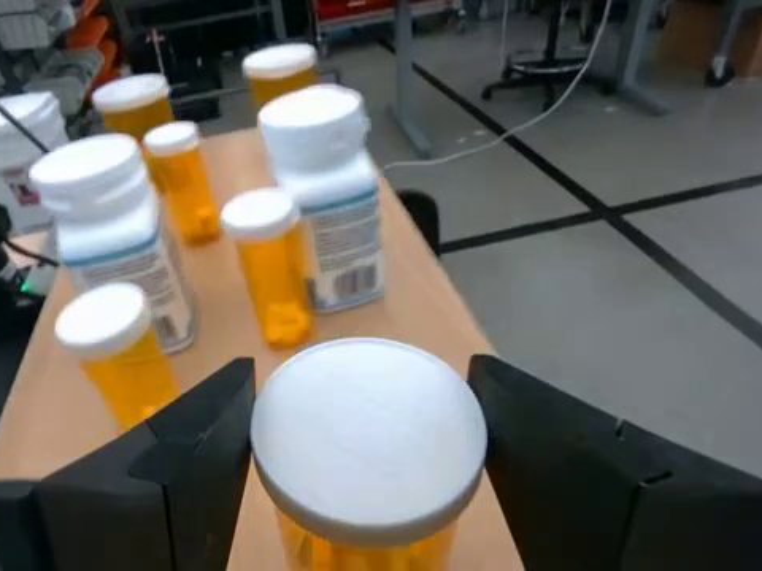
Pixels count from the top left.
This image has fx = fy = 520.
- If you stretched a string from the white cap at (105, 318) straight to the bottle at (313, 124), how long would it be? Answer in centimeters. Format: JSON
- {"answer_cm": 9.8}
